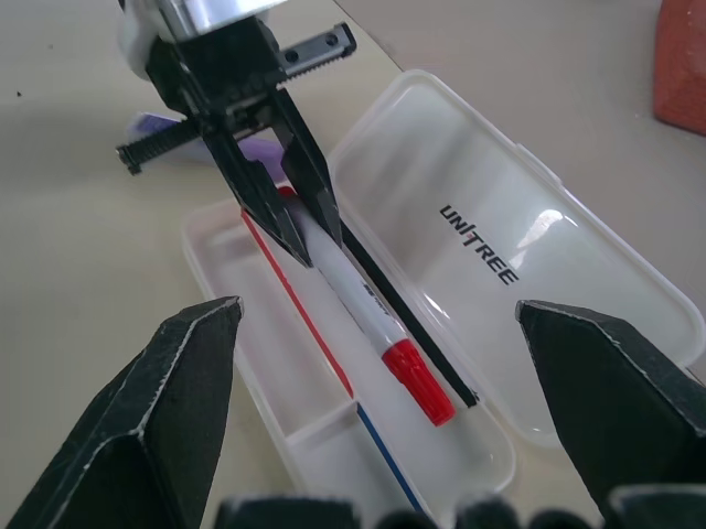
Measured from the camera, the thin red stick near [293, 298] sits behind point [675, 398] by 174 mm.
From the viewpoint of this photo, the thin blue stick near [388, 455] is 191 mm away.
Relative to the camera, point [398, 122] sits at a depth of 252 mm.
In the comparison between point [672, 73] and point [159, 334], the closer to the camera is point [159, 334].
